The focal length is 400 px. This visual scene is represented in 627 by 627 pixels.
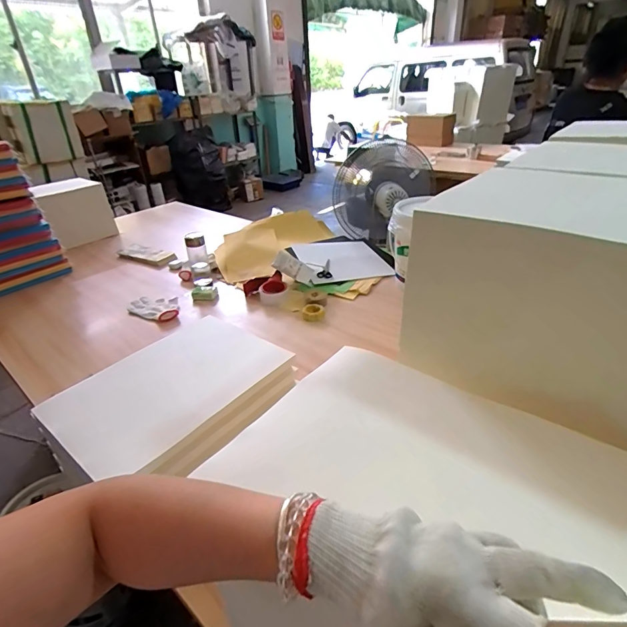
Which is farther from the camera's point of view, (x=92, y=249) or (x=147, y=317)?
(x=92, y=249)

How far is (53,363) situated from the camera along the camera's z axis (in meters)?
1.127

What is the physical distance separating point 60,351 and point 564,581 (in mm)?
1280

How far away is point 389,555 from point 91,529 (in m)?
0.216

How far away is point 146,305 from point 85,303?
264 mm

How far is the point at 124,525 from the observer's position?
0.287m

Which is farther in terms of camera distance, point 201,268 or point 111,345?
point 201,268

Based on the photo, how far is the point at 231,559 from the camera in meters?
0.264

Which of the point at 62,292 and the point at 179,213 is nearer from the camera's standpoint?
the point at 62,292

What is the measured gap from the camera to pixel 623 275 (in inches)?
14.38

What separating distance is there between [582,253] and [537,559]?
0.277 m

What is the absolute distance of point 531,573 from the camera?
219 mm

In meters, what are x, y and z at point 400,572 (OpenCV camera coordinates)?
(0.049, 0.145, 0.224)

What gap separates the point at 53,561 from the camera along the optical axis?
0.268m

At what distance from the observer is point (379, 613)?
21.9 cm

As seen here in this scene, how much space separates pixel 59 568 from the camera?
0.880 ft

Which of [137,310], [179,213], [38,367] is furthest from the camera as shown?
[179,213]

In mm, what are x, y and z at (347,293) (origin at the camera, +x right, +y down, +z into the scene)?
(110, -65, 1285)

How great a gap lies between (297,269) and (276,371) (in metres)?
0.633

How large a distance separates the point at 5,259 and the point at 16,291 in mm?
130

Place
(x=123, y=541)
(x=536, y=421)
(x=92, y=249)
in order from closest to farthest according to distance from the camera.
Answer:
(x=123, y=541)
(x=536, y=421)
(x=92, y=249)

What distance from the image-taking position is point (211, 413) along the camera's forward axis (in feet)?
2.047

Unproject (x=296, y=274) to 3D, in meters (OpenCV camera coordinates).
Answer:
(-0.056, -0.128, 1.310)
